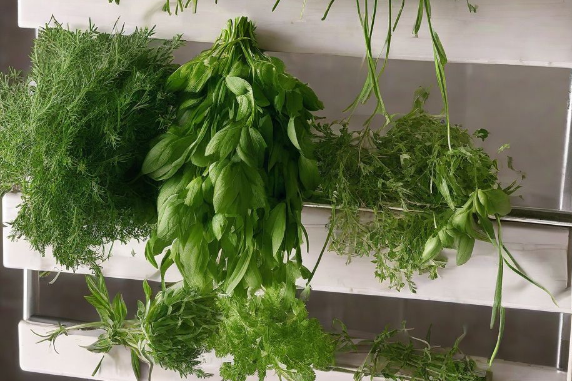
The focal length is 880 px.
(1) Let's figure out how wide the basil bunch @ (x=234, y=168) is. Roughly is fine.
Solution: I'd say 17 cm.
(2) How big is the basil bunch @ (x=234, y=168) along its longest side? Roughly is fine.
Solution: Best guess, 27 cm.
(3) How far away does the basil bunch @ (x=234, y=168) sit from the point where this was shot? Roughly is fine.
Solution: Around 84 cm.
